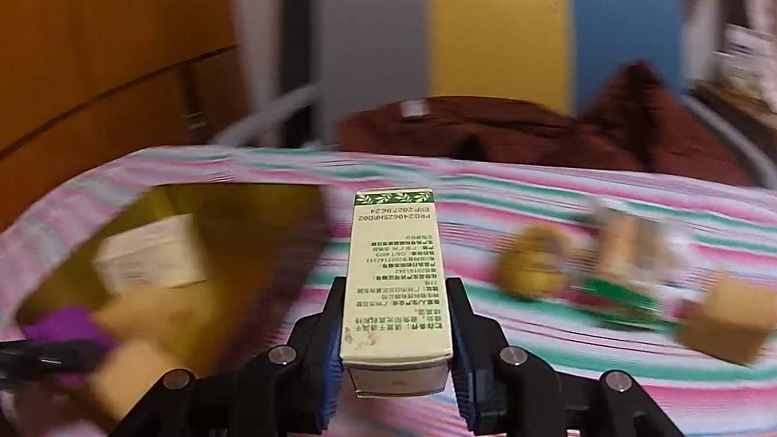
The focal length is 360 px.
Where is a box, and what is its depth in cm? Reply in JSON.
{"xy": [396, 349], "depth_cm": 8.6}
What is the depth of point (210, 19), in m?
1.161
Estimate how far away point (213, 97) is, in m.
1.245
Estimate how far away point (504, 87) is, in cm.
89.6
